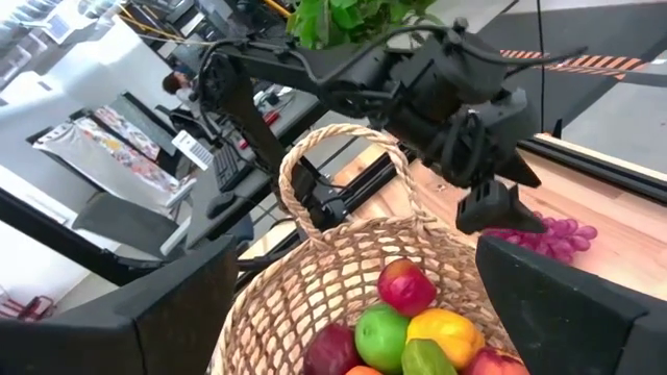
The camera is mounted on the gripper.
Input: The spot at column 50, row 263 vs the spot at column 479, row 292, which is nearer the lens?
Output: the spot at column 479, row 292
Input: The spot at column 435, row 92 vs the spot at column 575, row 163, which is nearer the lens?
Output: the spot at column 435, row 92
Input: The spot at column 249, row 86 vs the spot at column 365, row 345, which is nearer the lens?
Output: the spot at column 365, row 345
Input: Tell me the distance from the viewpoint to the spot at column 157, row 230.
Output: 177.3 cm
